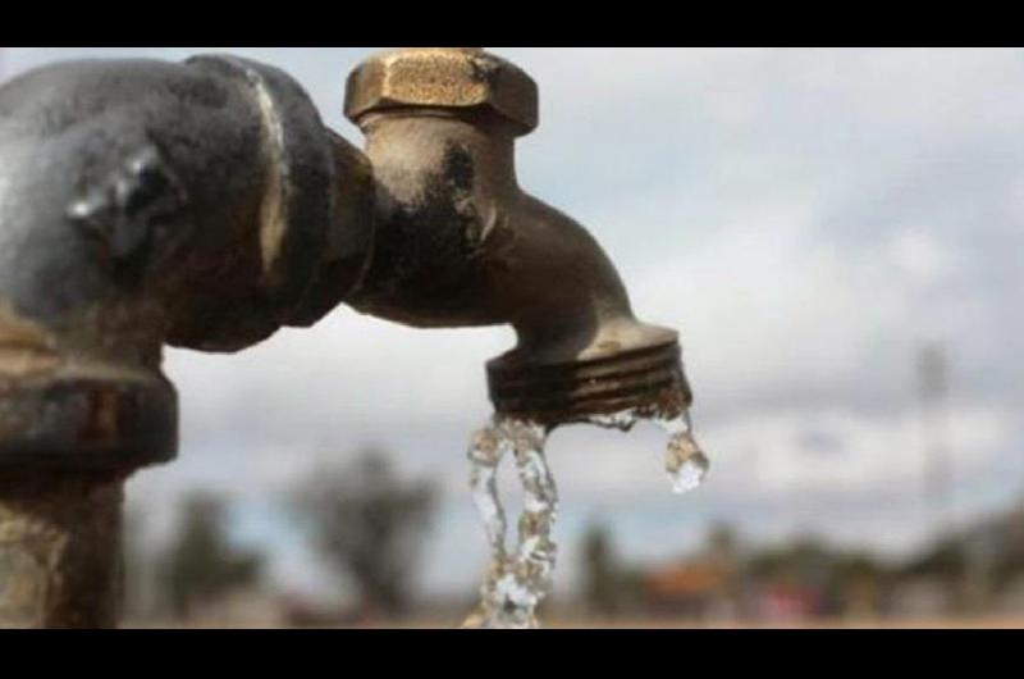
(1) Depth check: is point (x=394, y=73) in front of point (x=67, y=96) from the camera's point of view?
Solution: No.
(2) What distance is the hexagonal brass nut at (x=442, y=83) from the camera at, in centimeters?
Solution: 36.8 cm.
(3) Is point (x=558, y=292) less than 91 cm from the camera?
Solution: Yes.
